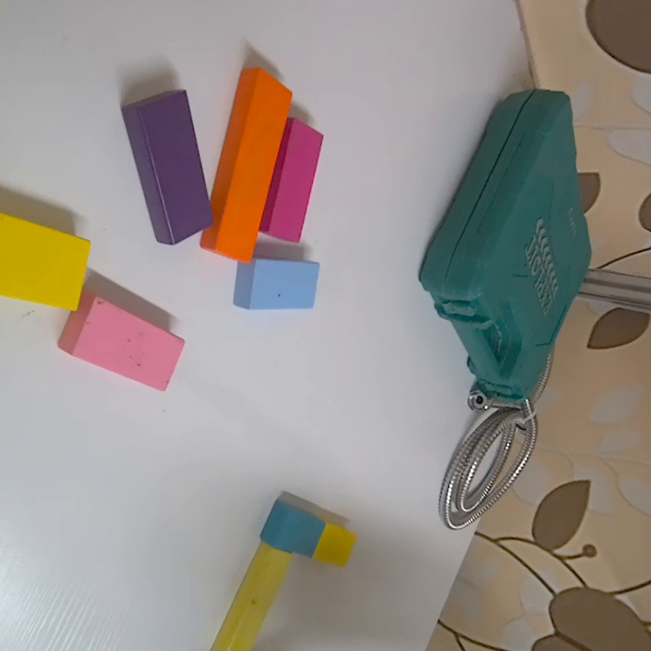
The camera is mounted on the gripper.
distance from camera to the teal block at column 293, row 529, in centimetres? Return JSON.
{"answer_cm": 41.8}
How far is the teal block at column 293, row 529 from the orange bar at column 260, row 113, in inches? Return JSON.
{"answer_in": 10.6}
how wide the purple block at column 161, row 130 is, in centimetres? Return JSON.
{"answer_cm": 3.1}
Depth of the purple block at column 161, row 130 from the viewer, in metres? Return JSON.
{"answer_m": 0.252}
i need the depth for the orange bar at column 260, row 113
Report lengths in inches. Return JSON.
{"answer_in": 11.3}
